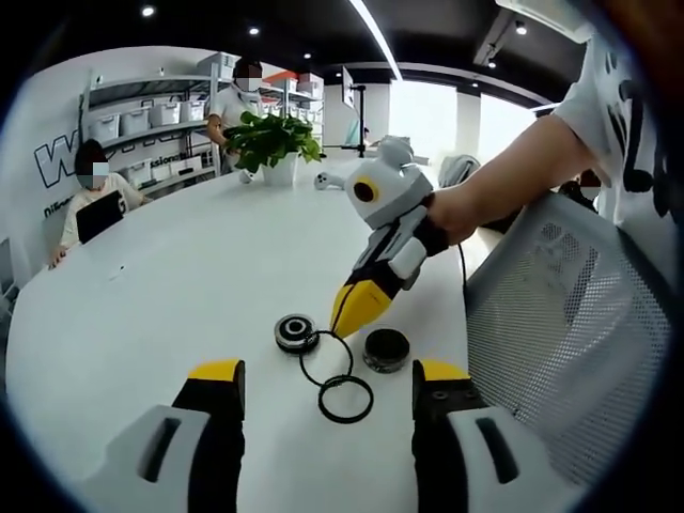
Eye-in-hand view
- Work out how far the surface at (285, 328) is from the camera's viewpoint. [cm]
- ~20.6 centimetres.
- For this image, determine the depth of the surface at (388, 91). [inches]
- ~159.5 inches.
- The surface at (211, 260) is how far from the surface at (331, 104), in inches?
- ~211.1 inches.
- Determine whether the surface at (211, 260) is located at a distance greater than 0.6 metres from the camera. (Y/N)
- N.
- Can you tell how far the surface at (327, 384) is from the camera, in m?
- ~0.175 metres.
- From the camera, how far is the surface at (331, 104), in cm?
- ~431.6 centimetres.
